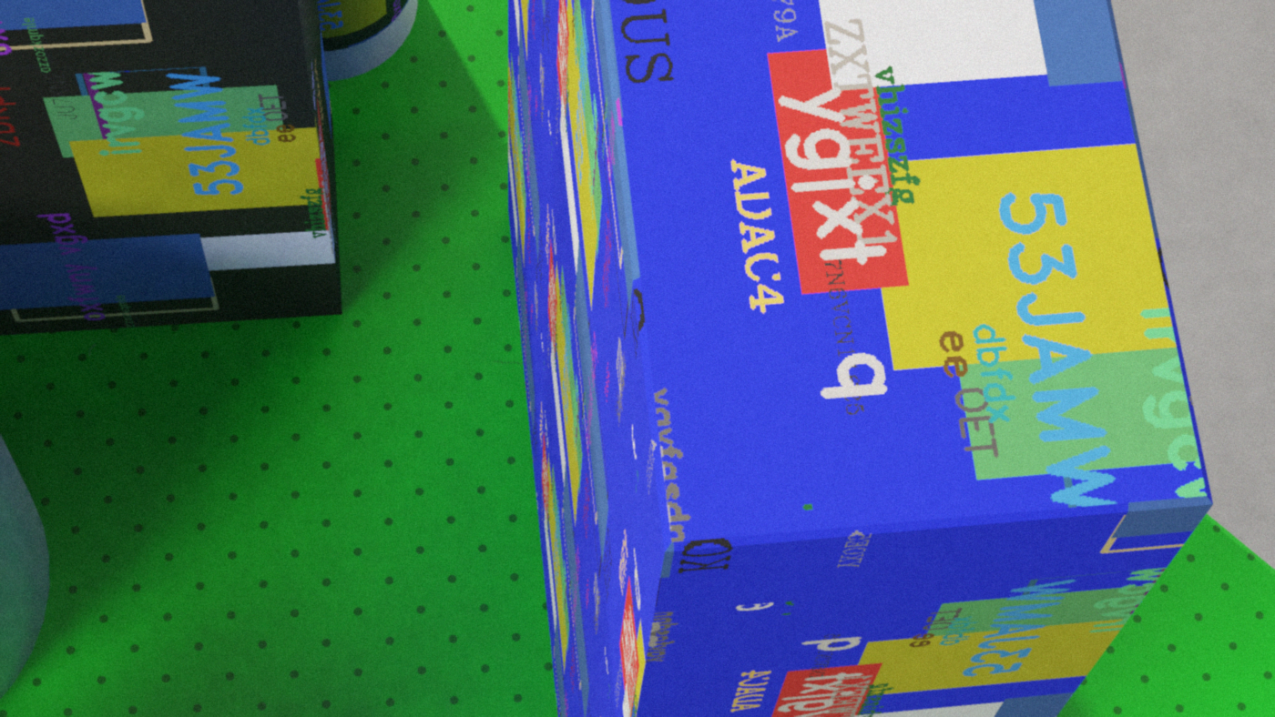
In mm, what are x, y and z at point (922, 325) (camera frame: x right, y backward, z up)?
(32, -295, 4)

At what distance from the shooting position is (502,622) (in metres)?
0.597

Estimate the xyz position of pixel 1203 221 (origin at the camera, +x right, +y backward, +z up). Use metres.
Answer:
(0.348, -1.609, 0.084)

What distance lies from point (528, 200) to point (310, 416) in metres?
0.112

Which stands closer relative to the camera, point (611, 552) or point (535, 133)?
point (611, 552)

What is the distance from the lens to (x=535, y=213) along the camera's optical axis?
19.82 inches

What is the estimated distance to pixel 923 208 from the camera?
30.0 cm

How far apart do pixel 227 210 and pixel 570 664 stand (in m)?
0.132

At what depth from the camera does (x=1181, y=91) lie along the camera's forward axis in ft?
5.394

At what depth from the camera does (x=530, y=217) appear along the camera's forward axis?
0.527 meters

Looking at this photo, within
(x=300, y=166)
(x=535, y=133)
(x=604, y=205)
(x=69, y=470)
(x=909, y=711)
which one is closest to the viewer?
(x=604, y=205)

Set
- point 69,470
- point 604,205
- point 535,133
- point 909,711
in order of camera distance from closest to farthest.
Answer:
point 604,205, point 909,711, point 535,133, point 69,470

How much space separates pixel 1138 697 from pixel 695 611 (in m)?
0.315

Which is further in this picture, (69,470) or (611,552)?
(69,470)

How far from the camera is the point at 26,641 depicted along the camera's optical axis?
0.583 m

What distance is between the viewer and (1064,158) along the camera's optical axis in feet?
0.997

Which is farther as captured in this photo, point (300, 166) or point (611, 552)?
point (300, 166)

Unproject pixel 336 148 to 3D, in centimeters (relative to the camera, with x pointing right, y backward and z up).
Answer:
(-7.4, -64.2, 5.2)

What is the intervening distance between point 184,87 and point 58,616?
142 millimetres

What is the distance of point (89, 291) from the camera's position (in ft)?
1.968

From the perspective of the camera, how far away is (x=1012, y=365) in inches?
11.55

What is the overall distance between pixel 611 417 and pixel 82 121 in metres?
0.216

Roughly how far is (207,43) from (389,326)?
0.136m
